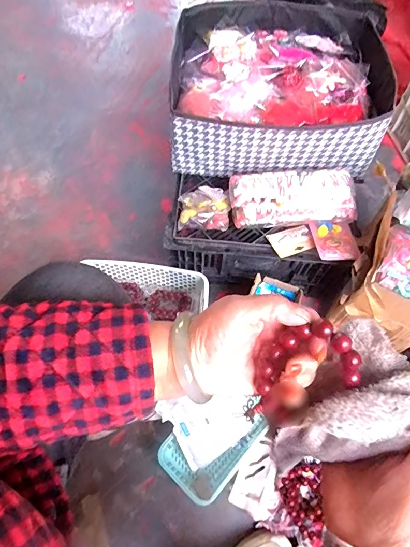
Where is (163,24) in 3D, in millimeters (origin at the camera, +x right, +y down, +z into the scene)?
(-161, -961, 1408)

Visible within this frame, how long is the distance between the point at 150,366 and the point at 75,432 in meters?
0.082

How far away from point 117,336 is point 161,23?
1517 millimetres

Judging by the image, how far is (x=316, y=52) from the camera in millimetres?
760

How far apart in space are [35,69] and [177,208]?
88.3 centimetres

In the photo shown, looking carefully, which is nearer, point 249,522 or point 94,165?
point 249,522

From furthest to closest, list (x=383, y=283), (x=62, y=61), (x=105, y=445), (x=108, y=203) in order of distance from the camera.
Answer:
(x=62, y=61)
(x=108, y=203)
(x=105, y=445)
(x=383, y=283)

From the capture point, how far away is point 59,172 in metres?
1.032

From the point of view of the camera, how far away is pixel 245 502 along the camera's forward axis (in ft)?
2.120

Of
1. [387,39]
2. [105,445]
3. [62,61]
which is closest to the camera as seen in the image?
[105,445]

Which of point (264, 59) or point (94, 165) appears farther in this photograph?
point (94, 165)

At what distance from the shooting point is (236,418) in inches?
26.86

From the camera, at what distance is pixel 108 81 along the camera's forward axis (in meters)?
1.208

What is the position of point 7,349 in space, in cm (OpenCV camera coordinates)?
(-14.4, 5.5, 26.7)

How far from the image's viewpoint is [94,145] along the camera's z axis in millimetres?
1101

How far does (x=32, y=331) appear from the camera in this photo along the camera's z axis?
0.277m

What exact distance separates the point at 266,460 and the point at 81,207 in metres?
0.740

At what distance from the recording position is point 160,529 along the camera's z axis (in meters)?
0.659

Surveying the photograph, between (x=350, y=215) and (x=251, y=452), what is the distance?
48.6 centimetres

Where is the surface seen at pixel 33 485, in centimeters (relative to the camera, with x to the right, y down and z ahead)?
(-15.6, 19.3, 33.2)

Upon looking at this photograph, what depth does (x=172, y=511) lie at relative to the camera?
672 mm

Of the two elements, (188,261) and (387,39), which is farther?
(387,39)

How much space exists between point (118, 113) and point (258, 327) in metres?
1.081
